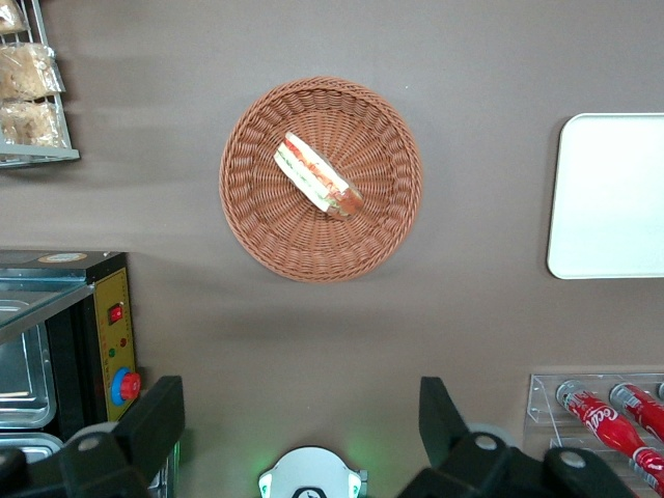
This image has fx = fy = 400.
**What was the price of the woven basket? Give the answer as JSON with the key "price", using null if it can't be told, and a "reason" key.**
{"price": null, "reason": "The photo can't show what the basket cost."}

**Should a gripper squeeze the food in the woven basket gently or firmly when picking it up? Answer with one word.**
Gently

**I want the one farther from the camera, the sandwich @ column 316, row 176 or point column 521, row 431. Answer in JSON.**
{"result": "point column 521, row 431"}

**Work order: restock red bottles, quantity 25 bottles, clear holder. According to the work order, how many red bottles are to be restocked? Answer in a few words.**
25 bottles

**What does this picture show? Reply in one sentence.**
A top-down view of a grey surface with a sandwich in a round woven basket, a white tray, a small oven, red bottles in a clear holder, packaged food on a rack, and dark gripper fingers at the bottom edge.

